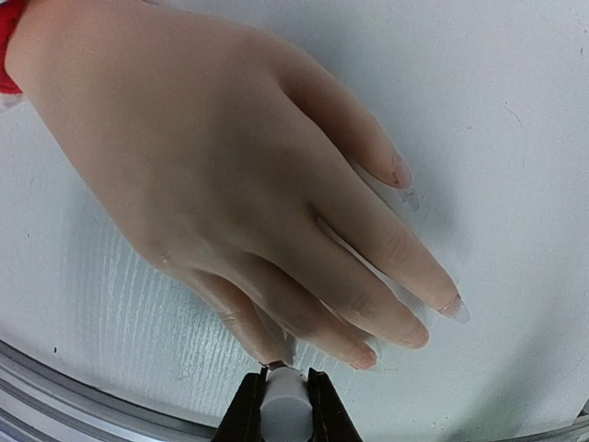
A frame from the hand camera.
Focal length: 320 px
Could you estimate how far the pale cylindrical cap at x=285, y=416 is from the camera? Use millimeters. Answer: about 71 mm
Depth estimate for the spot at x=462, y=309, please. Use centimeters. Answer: about 13.5 cm
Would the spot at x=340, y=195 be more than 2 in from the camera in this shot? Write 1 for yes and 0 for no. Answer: 1
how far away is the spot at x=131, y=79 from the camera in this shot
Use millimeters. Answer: about 77 mm
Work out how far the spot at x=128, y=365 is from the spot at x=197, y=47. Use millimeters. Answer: about 136 mm
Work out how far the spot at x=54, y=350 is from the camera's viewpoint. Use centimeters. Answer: about 12.3 cm
